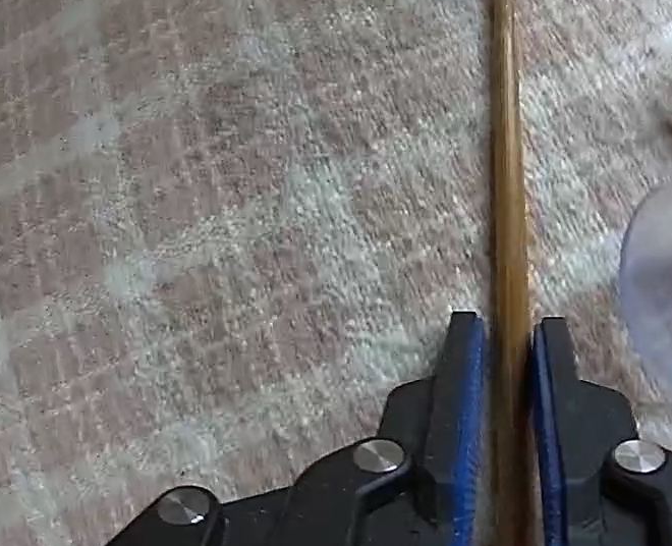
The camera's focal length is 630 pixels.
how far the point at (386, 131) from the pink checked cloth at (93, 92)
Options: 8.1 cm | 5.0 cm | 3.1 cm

8.1 cm

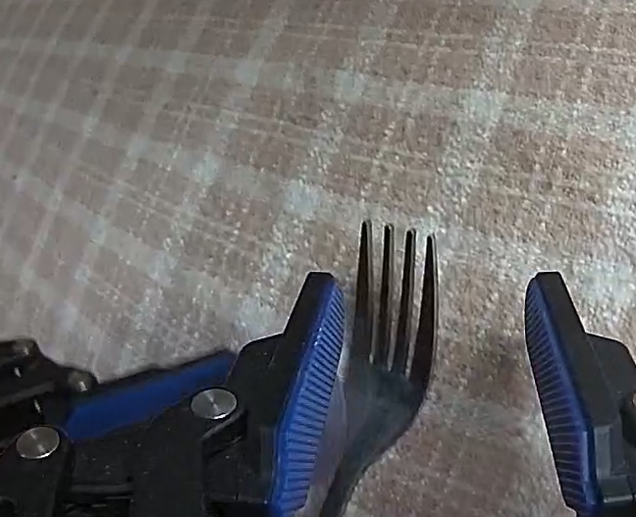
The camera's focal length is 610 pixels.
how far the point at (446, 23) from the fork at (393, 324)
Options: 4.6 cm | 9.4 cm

9.4 cm

